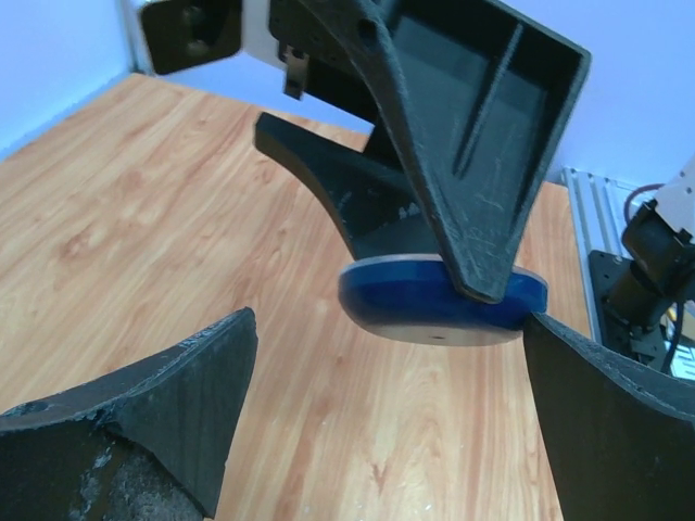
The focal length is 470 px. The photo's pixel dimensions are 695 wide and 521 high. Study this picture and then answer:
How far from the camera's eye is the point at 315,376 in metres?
0.43

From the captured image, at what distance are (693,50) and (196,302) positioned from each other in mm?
708

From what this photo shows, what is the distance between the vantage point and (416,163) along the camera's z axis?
0.13 metres

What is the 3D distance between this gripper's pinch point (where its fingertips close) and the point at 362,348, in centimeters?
31.3

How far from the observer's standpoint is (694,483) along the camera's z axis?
6.2 centimetres

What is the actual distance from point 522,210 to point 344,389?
1.058ft

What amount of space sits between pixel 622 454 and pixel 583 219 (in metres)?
0.65

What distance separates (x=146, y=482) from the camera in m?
0.09

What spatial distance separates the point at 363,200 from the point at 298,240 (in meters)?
0.34

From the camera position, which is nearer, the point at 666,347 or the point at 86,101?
the point at 666,347

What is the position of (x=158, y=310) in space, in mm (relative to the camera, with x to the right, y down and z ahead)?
(-177, 48, 460)

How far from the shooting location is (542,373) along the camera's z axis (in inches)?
4.97

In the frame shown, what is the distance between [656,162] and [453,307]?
2.502 feet

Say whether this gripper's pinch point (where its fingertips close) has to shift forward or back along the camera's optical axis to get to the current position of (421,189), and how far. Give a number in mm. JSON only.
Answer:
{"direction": "back", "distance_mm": 18}

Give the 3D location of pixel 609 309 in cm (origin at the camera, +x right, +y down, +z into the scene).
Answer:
(30.4, 5.7, 51.5)

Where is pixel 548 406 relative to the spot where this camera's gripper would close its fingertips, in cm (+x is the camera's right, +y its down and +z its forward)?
(4.0, 2.0, -2.8)

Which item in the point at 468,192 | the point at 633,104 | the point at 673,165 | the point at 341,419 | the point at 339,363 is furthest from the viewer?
the point at 673,165

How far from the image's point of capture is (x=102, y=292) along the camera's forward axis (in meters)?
0.47

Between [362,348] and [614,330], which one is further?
[614,330]

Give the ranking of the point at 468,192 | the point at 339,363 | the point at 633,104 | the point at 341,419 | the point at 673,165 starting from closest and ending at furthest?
the point at 468,192 → the point at 341,419 → the point at 339,363 → the point at 633,104 → the point at 673,165

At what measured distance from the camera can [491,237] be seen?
129mm

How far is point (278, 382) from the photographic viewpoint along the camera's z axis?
1.379ft

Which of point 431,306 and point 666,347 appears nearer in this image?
point 431,306

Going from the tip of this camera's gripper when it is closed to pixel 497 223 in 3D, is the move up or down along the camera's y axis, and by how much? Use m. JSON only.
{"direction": "up", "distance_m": 0.030}

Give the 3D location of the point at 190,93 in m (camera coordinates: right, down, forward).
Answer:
(-0.240, -0.257, 0.751)

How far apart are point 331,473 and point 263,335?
144 millimetres

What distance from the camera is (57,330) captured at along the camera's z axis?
17.05 inches
